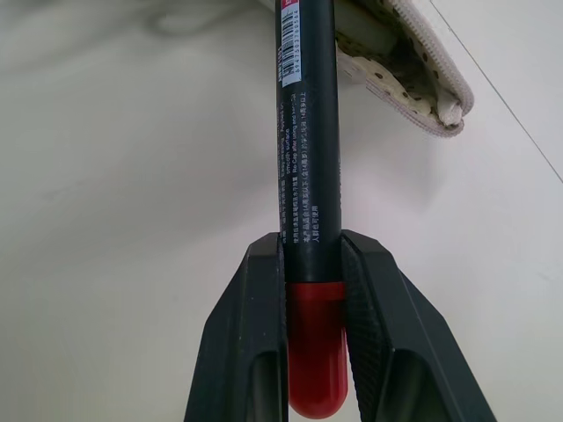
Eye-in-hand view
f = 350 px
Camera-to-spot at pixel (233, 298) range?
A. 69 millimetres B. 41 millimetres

A

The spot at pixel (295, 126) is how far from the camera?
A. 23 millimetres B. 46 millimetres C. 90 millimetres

C

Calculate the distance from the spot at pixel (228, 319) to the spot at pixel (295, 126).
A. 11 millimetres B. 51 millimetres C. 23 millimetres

B

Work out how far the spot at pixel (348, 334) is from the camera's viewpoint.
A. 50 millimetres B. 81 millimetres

B

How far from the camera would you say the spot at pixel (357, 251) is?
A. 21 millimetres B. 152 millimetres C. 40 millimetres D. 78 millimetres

D

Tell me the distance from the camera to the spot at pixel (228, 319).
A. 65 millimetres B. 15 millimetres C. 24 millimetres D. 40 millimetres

A

